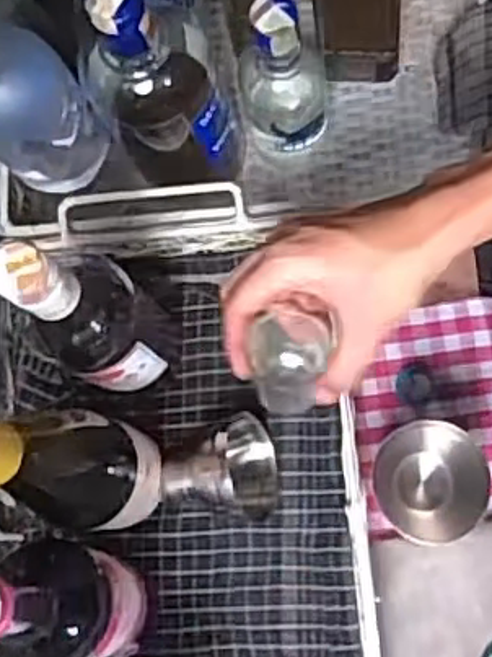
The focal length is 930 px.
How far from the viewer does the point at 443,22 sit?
75.5cm

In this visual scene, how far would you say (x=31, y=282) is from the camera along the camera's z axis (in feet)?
1.497

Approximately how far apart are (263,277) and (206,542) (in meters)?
0.267

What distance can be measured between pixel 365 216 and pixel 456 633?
1.070 feet

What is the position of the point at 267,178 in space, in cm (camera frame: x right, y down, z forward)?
(1.8, -12.3, 75.0)

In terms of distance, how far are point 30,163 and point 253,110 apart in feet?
0.526

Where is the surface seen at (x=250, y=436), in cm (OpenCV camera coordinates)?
(0.3, 7.7, 68.5)

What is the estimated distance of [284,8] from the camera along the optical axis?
1.829ft

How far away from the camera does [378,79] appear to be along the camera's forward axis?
2.449ft

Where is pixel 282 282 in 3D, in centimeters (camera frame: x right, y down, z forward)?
(2.0, -2.5, 50.4)

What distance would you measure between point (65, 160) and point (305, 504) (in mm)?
301

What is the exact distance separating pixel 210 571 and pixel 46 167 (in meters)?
0.313

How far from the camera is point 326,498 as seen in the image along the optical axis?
0.688 meters

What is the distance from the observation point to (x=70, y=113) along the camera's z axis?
23.11 inches

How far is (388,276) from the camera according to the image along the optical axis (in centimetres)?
49.3

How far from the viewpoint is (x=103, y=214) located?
67.3 cm

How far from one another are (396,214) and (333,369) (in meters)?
0.091

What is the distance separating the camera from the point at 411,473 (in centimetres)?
68.9
